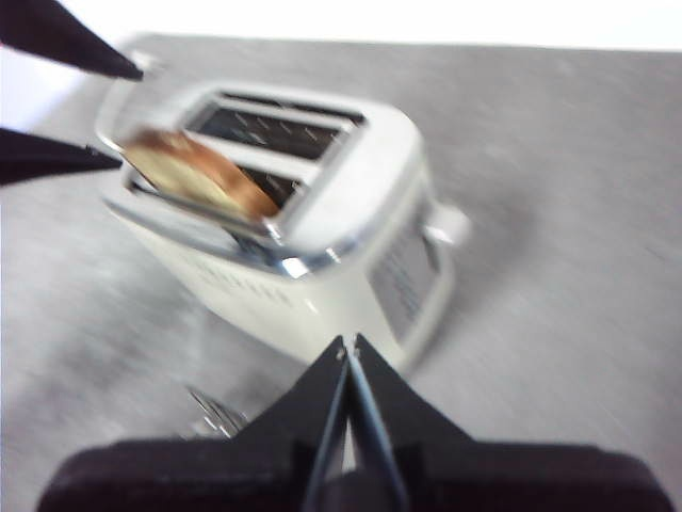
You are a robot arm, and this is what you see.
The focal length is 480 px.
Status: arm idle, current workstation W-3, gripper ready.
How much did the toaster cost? Can't tell from the photo.
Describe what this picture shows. A white toaster with a piece of bread in one slot sits on a grey surface, with dark gripper parts at the left and bottom edges of the view.
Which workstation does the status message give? W-3
please estimate depth for the point at 445,225 12.7 inches
The surface at 310,49: less than 20 inches from camera? nope
Which lies at a shorter distance from the camera: the surface at 294,64 or the surface at 162,117? the surface at 162,117
What's the z-distance of the surface at 303,98 from the camera? 14.7 inches
